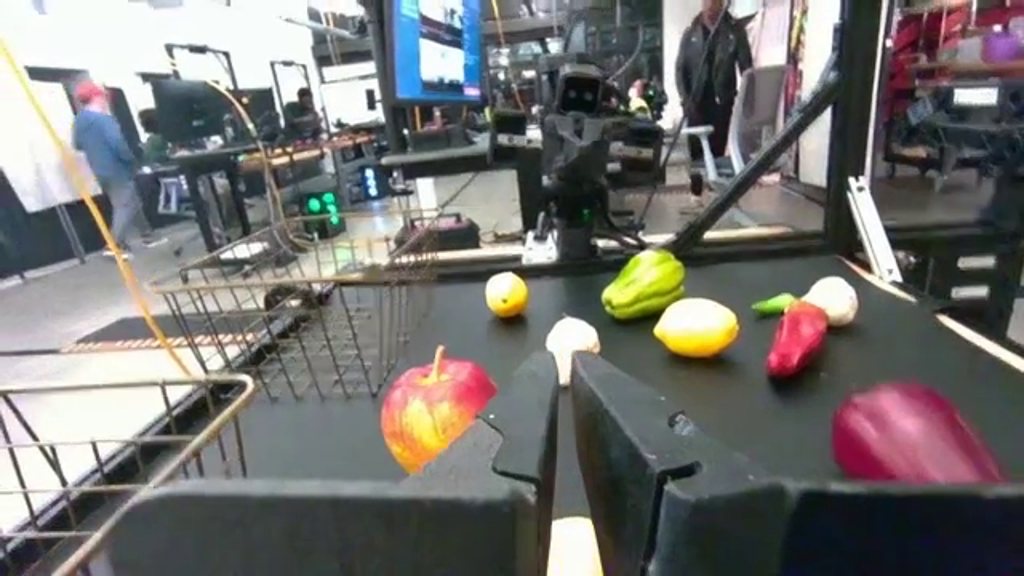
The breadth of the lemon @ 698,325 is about 6.2 centimetres.
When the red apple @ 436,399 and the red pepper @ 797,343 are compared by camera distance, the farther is the red pepper.
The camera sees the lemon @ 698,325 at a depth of 45.9 centimetres.
